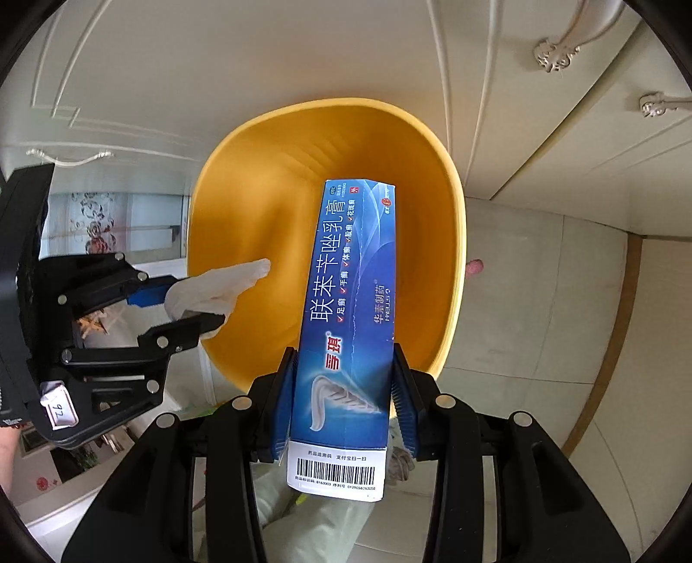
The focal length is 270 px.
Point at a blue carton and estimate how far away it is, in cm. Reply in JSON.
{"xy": [346, 303], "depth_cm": 10.9}
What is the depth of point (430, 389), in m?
0.09
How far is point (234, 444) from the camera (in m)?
0.06
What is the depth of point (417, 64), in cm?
10.2
